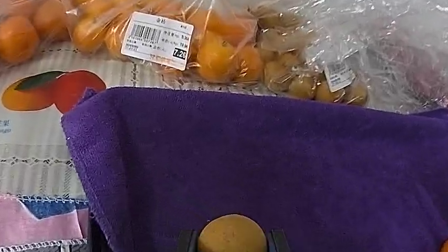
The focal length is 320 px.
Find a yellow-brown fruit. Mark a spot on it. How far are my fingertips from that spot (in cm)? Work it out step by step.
Where the fingertips would meet: pixel (230, 241), depth ≈ 13.1 cm
Yellow-brown fruit: pixel (230, 249), depth ≈ 10.5 cm
Ahead = object depth − fingertip depth = 10.5 − 13.1 = -2.6 cm
Right of the fingertips ≈ 0.0 cm
Down from the fingertips ≈ -0.4 cm
Straight-line distance = √(ahead² + right² + down²) = √((-2.6)² + 0.0² + (-0.4)²) = 2.6 cm
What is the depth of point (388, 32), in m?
0.24
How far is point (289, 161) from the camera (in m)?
0.23
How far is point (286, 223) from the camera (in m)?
0.20
